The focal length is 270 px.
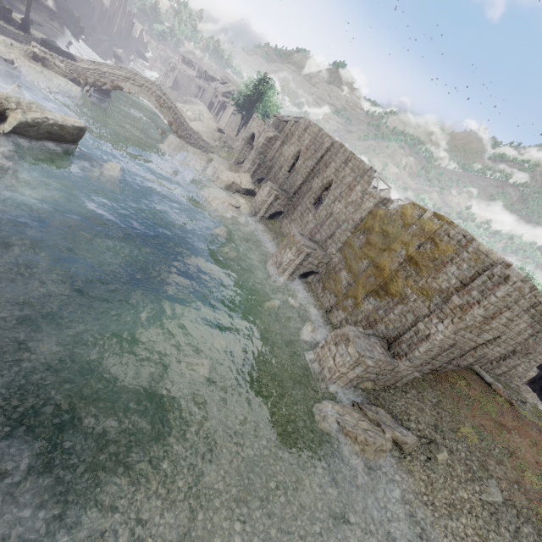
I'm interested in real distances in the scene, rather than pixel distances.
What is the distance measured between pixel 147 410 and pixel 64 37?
60.9 m

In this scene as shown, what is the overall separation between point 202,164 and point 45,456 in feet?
107

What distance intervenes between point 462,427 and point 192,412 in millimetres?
14347

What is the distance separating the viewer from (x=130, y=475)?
25.2 ft

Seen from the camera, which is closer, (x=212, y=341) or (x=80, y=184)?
(x=212, y=341)

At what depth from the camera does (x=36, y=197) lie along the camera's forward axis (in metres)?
14.6

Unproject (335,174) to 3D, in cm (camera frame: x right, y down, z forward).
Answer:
(581, -862, 2431)

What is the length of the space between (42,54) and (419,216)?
36.1 metres

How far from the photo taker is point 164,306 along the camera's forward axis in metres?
13.9

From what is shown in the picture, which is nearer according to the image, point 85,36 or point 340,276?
point 340,276

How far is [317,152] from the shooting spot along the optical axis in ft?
89.0

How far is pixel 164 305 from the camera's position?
14.0 meters

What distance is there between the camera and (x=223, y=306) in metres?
16.1

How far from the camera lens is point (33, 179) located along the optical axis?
15.5m

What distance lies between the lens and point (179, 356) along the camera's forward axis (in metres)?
11.9

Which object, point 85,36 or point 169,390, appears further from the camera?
point 85,36

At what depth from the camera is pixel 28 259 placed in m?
11.5

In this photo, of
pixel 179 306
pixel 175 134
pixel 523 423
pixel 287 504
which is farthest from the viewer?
pixel 175 134

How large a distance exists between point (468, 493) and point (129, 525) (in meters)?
14.1

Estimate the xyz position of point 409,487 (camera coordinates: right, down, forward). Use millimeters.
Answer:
(5912, 9238, 11570)

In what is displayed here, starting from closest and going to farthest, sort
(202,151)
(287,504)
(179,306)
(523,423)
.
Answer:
(287,504) < (179,306) < (523,423) < (202,151)

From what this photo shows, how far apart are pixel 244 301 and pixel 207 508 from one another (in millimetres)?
10805

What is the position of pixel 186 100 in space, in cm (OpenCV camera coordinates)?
(-1875, -3798, 6031)
